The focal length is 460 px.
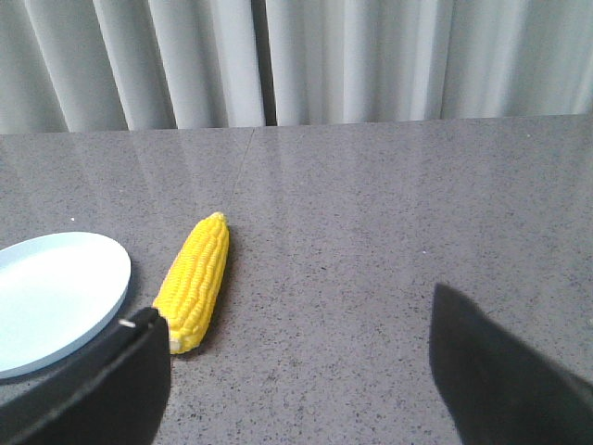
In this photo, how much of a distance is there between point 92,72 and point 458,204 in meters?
0.610

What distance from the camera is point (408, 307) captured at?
0.413 metres

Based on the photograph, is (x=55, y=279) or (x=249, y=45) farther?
(x=249, y=45)

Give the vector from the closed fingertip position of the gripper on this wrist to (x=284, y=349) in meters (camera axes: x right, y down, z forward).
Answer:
(-0.010, 0.083, 0.266)

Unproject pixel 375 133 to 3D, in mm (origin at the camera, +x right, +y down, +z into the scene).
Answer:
(129, -124, 719)

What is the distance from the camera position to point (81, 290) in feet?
1.492

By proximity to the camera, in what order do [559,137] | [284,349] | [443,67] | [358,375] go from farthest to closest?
[443,67], [559,137], [284,349], [358,375]

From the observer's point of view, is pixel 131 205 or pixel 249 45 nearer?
pixel 131 205

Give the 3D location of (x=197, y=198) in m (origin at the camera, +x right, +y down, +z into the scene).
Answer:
(-0.124, -0.017, 0.590)

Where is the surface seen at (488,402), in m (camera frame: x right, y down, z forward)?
(0.037, 0.036, 0.088)

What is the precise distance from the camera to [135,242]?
0.521 meters

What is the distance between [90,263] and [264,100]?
39.8cm

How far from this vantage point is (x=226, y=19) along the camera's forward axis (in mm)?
678

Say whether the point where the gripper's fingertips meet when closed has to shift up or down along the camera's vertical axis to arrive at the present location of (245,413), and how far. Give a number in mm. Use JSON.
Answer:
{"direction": "down", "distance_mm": 116}

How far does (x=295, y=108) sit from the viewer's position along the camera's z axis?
0.759 metres

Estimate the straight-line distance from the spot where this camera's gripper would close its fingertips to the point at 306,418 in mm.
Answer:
245

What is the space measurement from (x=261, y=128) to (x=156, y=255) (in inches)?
13.21

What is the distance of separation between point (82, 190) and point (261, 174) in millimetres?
243

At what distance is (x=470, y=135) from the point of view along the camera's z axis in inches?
27.09

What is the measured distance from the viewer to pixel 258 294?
1.441ft

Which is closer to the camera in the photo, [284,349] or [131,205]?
[284,349]

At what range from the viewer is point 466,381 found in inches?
3.81

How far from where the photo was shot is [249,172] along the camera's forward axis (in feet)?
2.091

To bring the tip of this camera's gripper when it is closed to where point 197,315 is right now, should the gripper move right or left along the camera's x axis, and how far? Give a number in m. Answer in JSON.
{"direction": "left", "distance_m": 0.081}

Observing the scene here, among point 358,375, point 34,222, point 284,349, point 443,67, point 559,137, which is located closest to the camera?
point 358,375

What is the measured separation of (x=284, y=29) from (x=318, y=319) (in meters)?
0.462

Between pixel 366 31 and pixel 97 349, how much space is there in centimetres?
67.0
